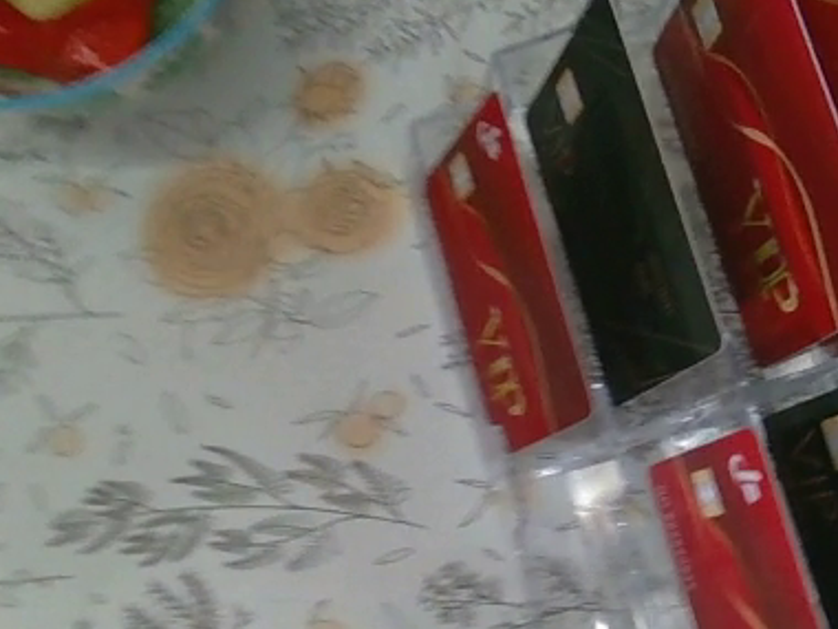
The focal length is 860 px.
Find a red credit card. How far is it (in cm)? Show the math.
Location: (481, 212)
Edge pixels: (459, 140), (547, 435)
Apparent span = sqrt((547 - 459)^2 + (435 - 140)^2) = 308 px
Actual span ≈ 8.4 cm
Distance = focal length * actual span / apparent span = 860 * 8.4 / 308 = 23.5 cm
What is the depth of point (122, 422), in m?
0.26
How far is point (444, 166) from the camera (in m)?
0.24
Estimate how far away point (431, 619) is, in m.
0.25
